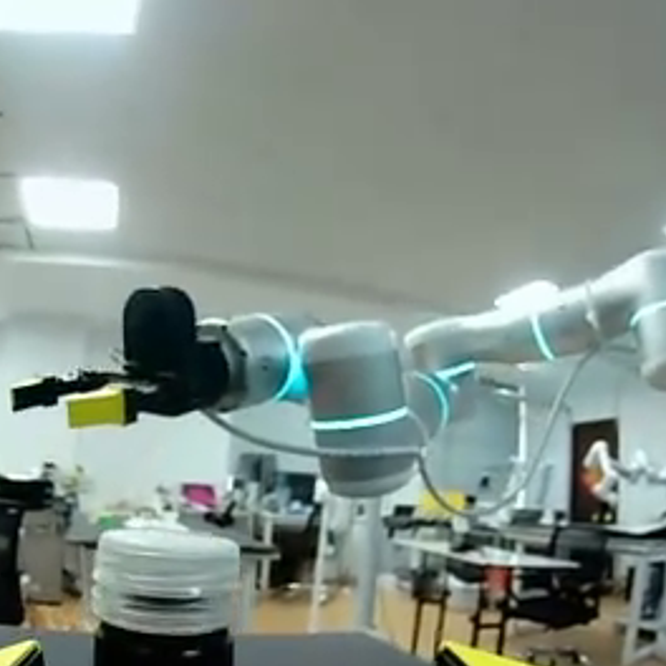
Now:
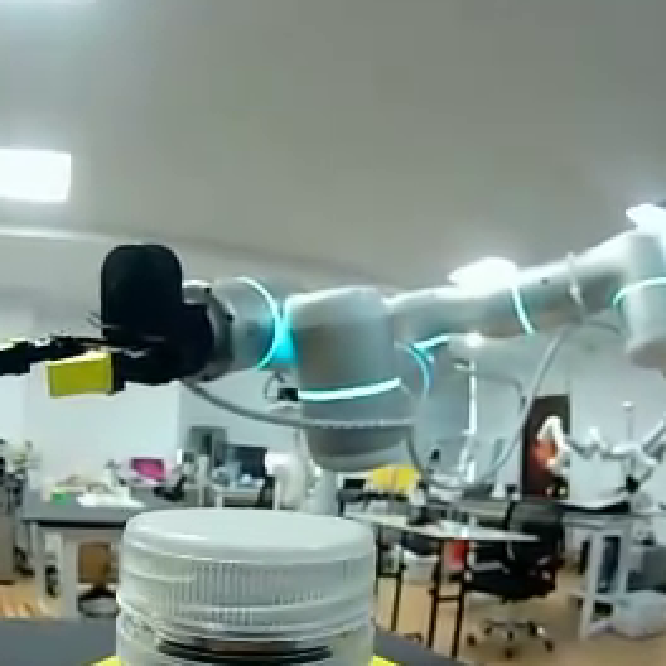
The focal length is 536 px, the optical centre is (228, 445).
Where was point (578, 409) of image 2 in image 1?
[626, 433]
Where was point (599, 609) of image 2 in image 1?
[642, 636]
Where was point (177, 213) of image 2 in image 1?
[224, 242]
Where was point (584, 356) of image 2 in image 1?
[632, 379]
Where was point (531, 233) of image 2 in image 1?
[572, 255]
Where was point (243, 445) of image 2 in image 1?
[293, 472]
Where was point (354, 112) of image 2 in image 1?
[391, 140]
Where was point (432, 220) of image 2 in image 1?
[474, 246]
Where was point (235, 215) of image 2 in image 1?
[280, 244]
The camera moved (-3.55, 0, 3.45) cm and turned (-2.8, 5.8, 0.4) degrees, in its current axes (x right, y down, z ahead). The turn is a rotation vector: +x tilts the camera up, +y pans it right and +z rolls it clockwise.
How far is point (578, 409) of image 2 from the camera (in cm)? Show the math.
In image 1: (626, 433)
Lens distortion: too large to triangulate
Depth by eye ≈ 437.2 cm
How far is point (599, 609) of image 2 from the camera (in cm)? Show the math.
In image 1: (642, 636)
Lens distortion: too large to triangulate
Depth by eye ≈ 309.9 cm
